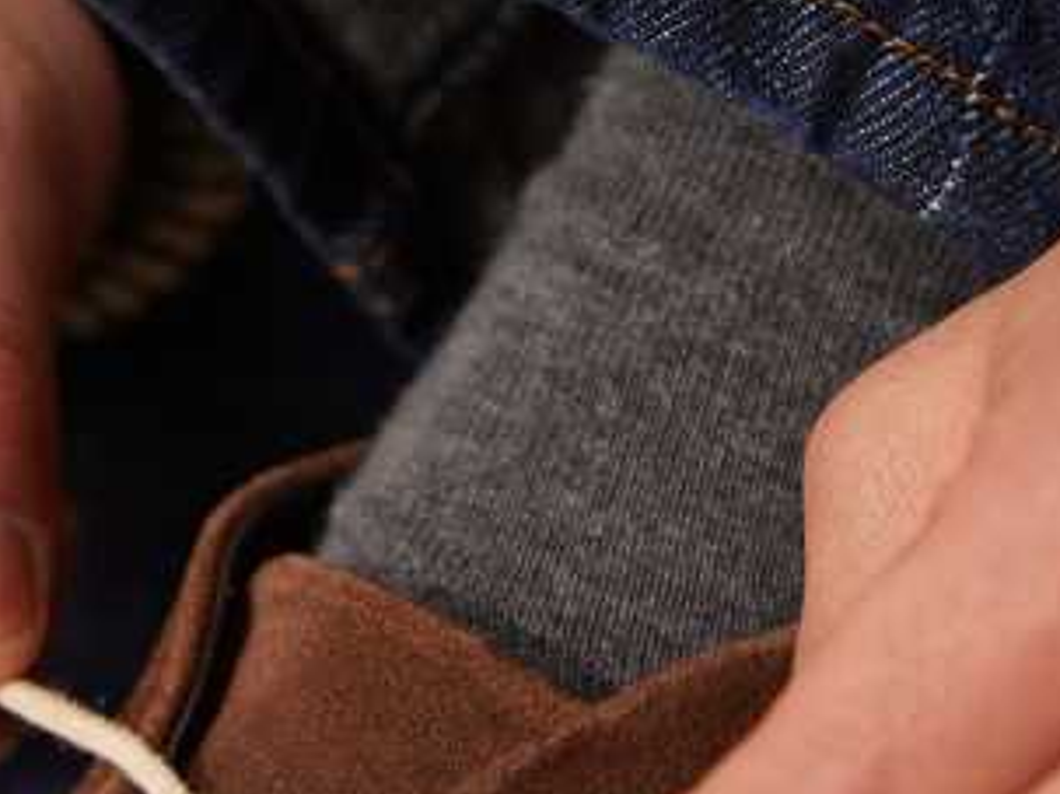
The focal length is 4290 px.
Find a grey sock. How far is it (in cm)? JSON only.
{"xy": [638, 390], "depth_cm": 36.8}
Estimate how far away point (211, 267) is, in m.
0.485
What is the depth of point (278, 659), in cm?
35.9
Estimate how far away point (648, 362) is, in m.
0.369
